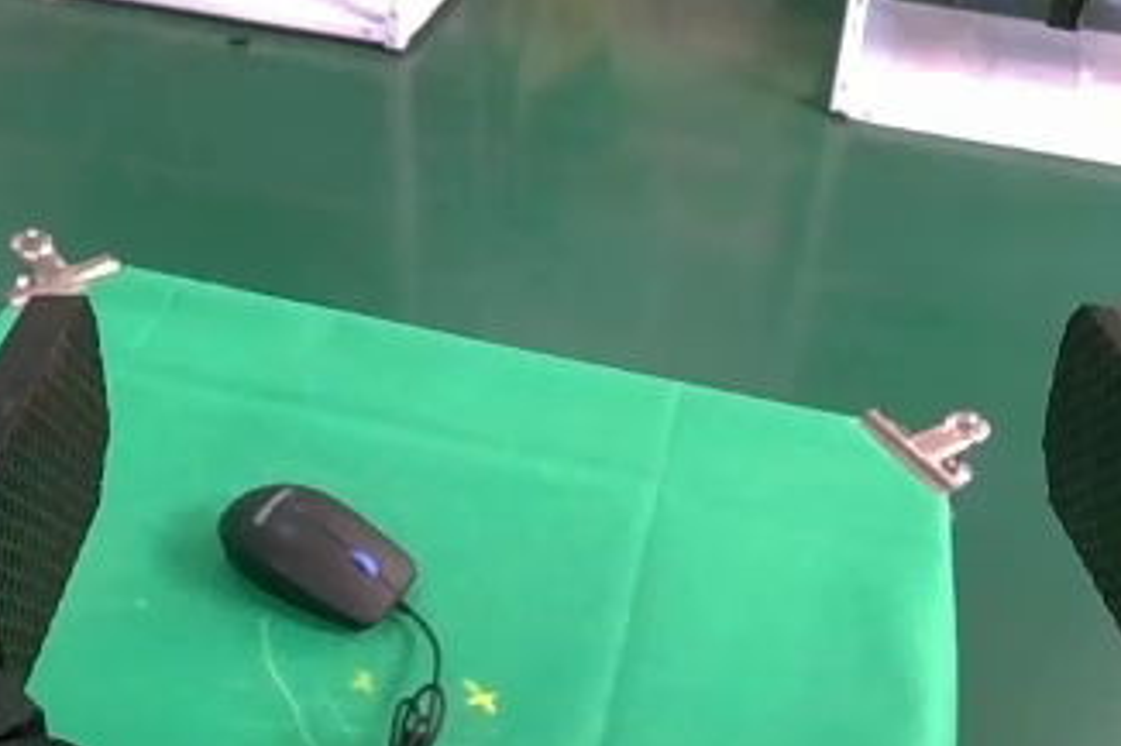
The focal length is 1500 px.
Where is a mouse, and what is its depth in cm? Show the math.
Position in the image: (304, 544)
Edges: (229, 509), (404, 596)
Apparent span = √((404 - 229)² + (596 - 509)²) = 195 px
Physical span ≈ 10.0 cm
Distance from the camera = focal length × physical span / apparent span = 1500 × 10.0 / 195 = 76.9 cm
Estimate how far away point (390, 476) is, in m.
0.821
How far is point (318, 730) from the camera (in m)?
0.681
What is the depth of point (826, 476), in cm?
83.9
